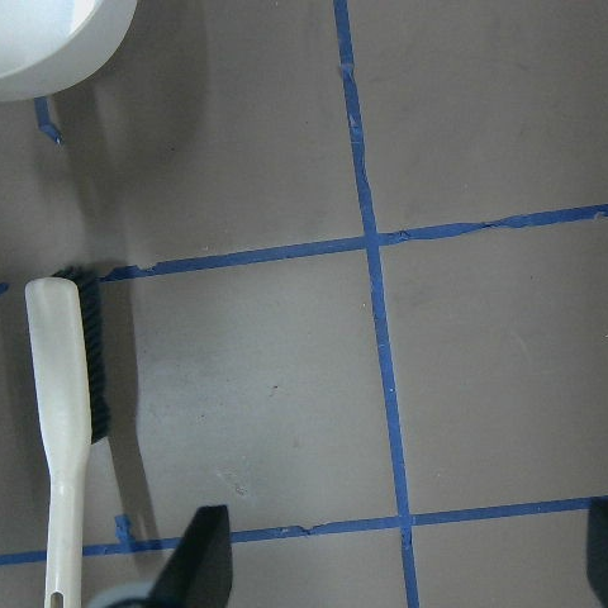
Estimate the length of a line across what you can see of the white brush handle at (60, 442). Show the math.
Physical size: about 3.5 cm
Edges: (43, 443), (90, 441)
Size in the image = sqrt((90 - 43)^2 + (443 - 441)^2) = 47 px
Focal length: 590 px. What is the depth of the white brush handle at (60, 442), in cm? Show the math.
Depth = focal length * physical size / size in the image = 590 * 3.5 / 47 = 43.9 cm
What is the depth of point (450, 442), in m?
0.488
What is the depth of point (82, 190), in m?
0.469
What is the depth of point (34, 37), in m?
0.451
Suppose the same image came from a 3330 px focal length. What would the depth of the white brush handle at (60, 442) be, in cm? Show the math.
Depth = focal length * physical size / size in the image = 3330 * 3.5 / 47 = 248.0 cm
